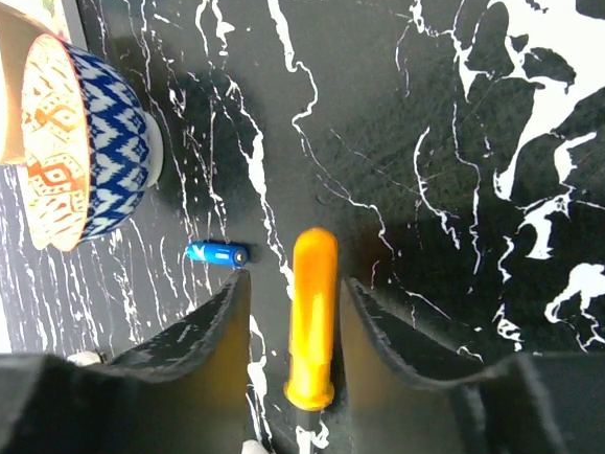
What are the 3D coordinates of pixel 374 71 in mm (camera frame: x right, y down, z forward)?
(25, -55, 145)

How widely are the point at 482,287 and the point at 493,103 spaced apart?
56 millimetres

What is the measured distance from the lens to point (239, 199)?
0.677 ft

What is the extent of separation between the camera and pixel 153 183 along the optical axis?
10.05 inches

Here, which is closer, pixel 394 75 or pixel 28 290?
pixel 394 75

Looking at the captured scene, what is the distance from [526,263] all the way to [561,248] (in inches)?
0.40

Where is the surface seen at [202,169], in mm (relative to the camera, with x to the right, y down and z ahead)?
(-55, -31, 225)

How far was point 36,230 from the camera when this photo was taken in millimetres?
424

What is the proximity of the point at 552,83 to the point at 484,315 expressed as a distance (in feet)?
0.228

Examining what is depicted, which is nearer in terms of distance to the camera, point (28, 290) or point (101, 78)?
point (101, 78)

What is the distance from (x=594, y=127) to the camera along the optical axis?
0.104 metres

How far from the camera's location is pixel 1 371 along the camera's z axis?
0.101 feet

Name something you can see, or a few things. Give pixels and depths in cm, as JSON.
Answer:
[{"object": "screwdriver", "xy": [311, 315], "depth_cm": 15.4}]

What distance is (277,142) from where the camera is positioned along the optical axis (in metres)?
0.183

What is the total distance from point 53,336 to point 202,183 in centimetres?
39.0

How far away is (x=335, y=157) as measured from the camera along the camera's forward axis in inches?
6.35

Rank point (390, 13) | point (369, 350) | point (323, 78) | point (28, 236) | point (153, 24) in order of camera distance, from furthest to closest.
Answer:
point (28, 236), point (153, 24), point (323, 78), point (390, 13), point (369, 350)

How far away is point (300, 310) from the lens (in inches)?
6.11
